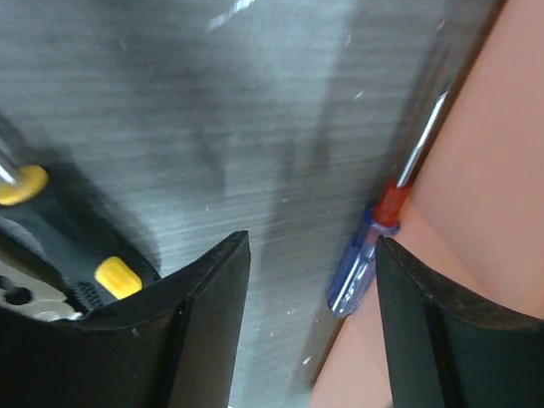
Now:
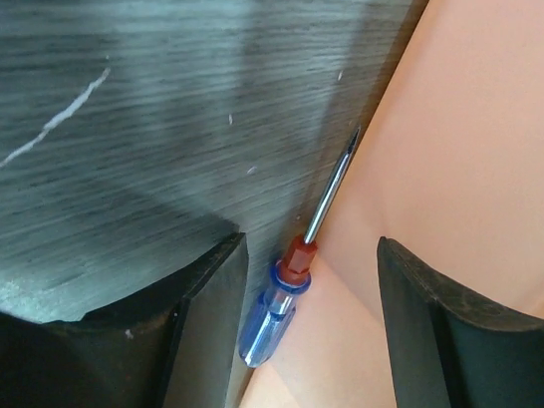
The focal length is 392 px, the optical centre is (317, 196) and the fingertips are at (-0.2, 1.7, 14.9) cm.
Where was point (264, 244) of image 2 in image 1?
[362, 182]
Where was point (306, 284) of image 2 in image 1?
[396, 227]
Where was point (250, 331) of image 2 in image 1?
[342, 276]
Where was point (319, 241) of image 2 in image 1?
[411, 187]
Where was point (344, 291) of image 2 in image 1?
[429, 237]
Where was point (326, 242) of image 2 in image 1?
[417, 188]
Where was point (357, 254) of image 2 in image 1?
[443, 200]
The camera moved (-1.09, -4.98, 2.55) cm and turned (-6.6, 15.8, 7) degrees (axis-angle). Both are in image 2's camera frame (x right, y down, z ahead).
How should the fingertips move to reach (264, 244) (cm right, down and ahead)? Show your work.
Same point in image 1: (362, 182)
Lens distortion: small
With the camera's turn undone = (362, 182) rotated by (6.6, -15.8, -7) degrees = (248, 137)
Disparity in y = 137 − 244 = -107 px
Pixels from centre = 137 − 196 = -59 px
Depth = (focal length × move down − pixels from centre × move ahead) / disparity = (392 × (-4.98) − (-59) × 2.55) / (-107) = (-1952.16 − (-150.45)) / (-107) = -1801.71 / (-107) = 16.8 cm
Right of the camera = (x − centre x) × depth / focal length = (264 − 317) × 16.8 / 392 = -2.3 cm
Down from the camera = (y − centre y) × depth / focal length = (244 − 196) × 16.8 / 392 = 2.1 cm
From the fingertips = (right, down, depth) − fingertips = (-2.3, 2.1, 16.8) − (-0.2, 1.7, 14.9) = (-2.1, 0.4, 1.9) cm
Between the fingers? maybe
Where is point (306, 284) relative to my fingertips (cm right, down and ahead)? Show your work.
Same point in image 1: (396, 227)
Lens distortion: small
With the camera's turn undone = (396, 227) rotated by (6.6, -15.8, -7) degrees = (287, 178)
Disparity in y = 178 − 284 = -106 px
Pixels from centre = 178 − 196 = -18 px
Depth = (focal length × move down − pixels from centre × move ahead) / disparity = (392 × (-4.98) − (-18) × 2.55) / (-106) = (-1952.16 − (-45.9)) / (-106) = -1906.26 / (-106) = 18.0 cm
Right of the camera = (x − centre x) × depth / focal length = (306 − 317) × 18.0 / 392 = -0.5 cm
Down from the camera = (y − centre y) × depth / focal length = (284 − 196) × 18.0 / 392 = 4.0 cm
From the fingertips = (right, down, depth) − fingertips = (-0.5, 4.0, 18.0) − (-0.2, 1.7, 14.9) = (-0.3, 2.3, 3.1) cm
Between the fingers? no
